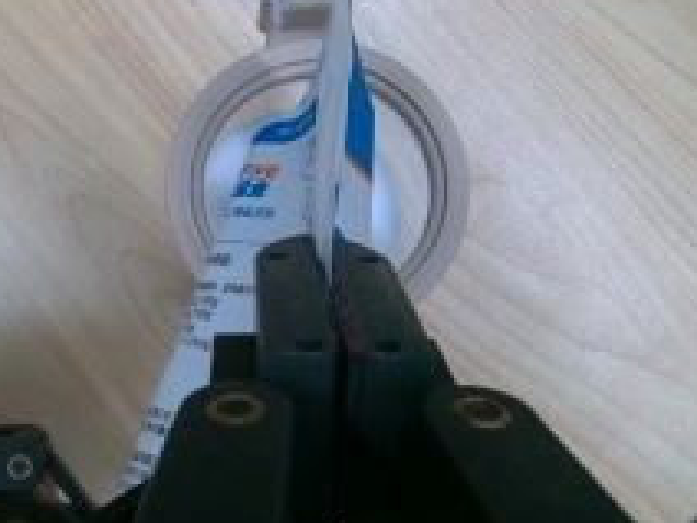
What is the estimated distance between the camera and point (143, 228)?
0.269m

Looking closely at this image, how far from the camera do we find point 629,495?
29.3 centimetres

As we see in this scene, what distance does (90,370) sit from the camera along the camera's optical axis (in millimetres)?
263

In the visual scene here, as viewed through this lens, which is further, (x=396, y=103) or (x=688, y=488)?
(x=688, y=488)

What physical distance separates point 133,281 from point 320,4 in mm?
134

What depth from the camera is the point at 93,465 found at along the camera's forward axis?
26.2cm

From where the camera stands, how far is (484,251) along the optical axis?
28.9 cm

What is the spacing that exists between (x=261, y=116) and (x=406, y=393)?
0.408 ft

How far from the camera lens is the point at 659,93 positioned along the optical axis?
303 millimetres

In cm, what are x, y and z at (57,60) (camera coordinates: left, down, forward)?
(11.3, -7.8, 26.7)

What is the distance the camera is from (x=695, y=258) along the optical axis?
30.2cm

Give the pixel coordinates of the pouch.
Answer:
(258, 202)

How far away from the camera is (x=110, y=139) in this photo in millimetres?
269

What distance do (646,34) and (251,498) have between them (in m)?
0.295

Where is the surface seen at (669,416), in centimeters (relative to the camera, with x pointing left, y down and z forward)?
(-12.4, 6.1, 29.7)

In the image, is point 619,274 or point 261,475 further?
point 619,274

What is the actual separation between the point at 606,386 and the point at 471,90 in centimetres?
12.8

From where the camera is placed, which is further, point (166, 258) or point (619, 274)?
point (619, 274)
